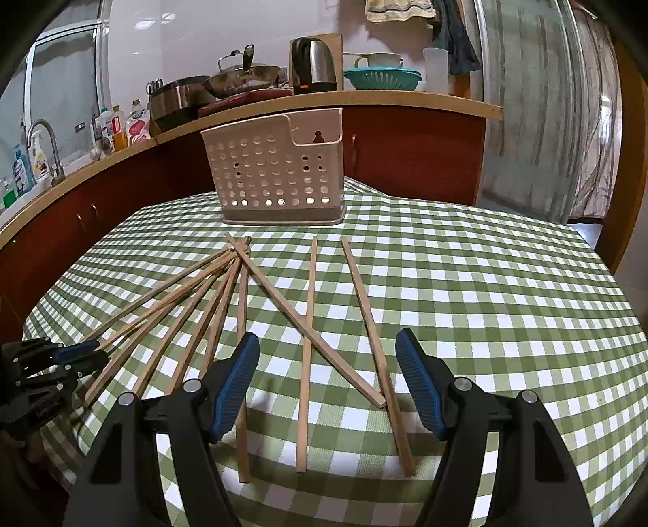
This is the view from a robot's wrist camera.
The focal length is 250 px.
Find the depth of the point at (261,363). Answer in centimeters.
approx. 16.4 centimeters
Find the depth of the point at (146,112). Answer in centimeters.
approx. 78.7 centimeters
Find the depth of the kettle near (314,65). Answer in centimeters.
approx. 58.0 centimeters
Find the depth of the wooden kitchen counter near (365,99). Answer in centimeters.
approx. 48.2 centimeters
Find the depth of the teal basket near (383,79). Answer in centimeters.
approx. 64.7 centimeters
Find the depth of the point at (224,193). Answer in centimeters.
approx. 32.4 centimeters
